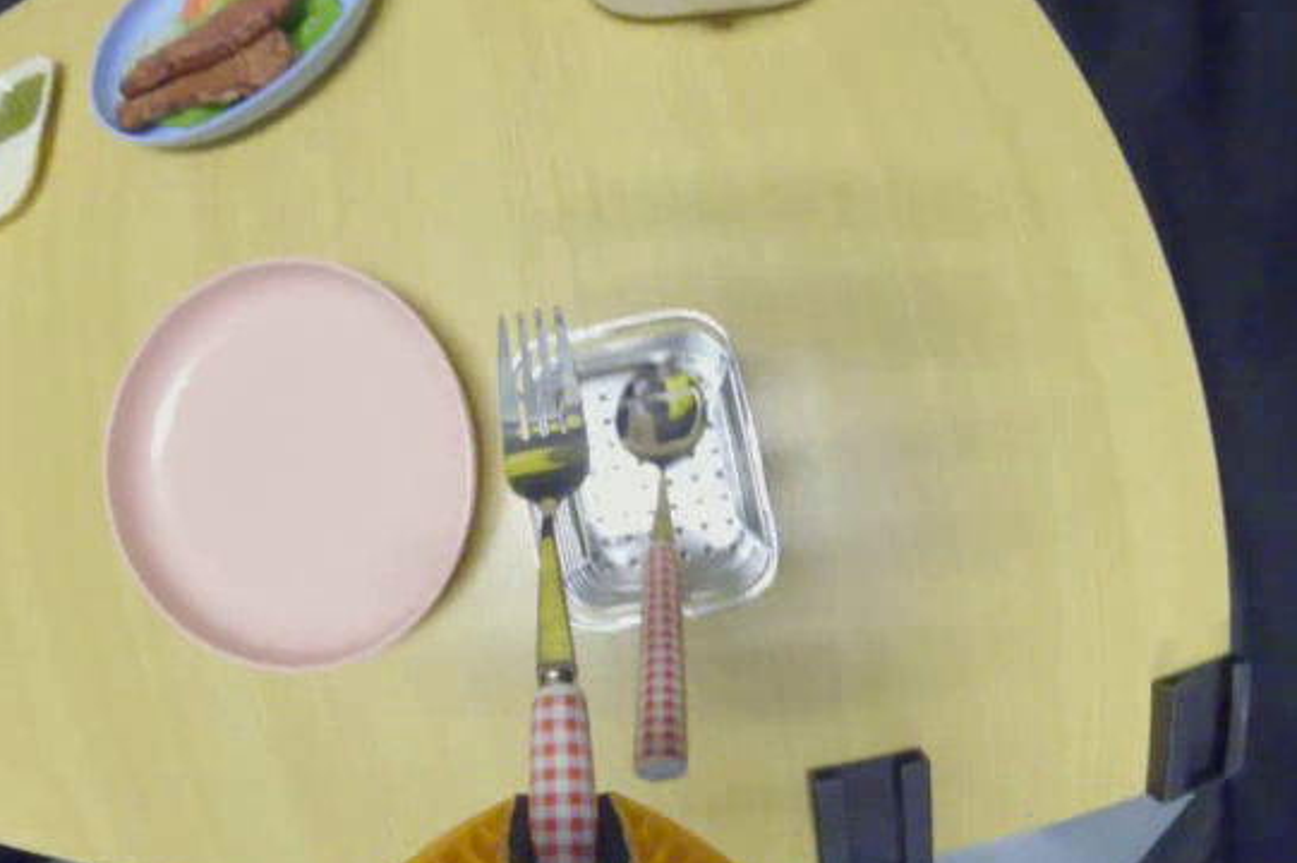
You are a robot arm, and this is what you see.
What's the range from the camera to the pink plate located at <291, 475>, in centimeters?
About 35.5 cm from the camera.
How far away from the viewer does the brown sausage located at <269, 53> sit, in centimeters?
Around 33.5 cm.
